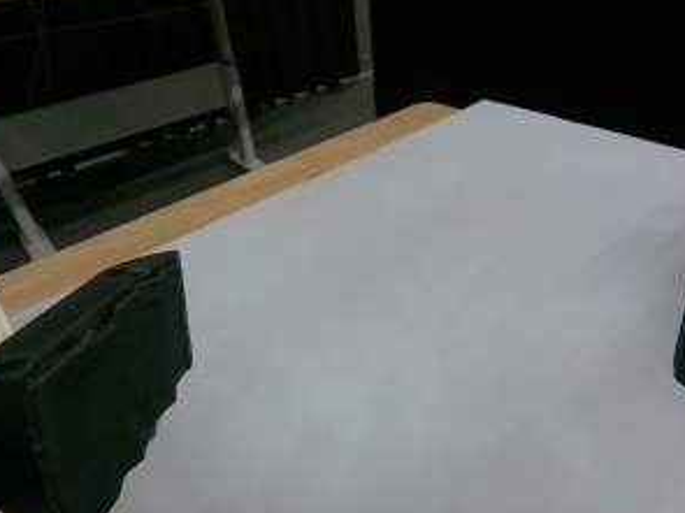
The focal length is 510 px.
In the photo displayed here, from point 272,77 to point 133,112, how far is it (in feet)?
3.121

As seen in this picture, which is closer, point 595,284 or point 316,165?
point 595,284

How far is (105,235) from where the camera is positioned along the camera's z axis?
48.0 centimetres

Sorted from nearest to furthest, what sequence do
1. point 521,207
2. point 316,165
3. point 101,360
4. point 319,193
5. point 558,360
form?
1. point 101,360
2. point 558,360
3. point 521,207
4. point 319,193
5. point 316,165

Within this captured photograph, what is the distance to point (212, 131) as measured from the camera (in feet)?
7.739

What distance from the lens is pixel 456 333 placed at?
30.9 centimetres

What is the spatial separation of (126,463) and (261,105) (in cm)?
261.2

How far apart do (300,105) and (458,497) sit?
8.270 ft

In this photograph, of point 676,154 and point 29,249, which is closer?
point 676,154

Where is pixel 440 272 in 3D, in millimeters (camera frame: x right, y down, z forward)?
(71, 12, 359)

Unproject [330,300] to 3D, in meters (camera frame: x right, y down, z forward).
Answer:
(-0.007, 0.030, 0.346)

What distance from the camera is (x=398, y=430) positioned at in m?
0.257

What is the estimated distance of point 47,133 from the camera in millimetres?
1597

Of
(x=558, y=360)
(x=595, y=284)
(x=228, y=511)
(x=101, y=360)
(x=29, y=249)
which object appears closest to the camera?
(x=101, y=360)

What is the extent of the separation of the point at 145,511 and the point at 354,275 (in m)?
0.193

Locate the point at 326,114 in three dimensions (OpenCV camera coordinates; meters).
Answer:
(-0.073, -0.684, 2.449)

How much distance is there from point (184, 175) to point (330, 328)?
6.032 ft

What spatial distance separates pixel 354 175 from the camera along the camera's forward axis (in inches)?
19.47

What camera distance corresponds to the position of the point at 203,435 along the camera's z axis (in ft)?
0.877

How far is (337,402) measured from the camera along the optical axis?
0.276 m

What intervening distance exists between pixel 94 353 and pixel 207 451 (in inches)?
8.33

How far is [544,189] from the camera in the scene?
443mm

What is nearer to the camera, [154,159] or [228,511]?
[228,511]
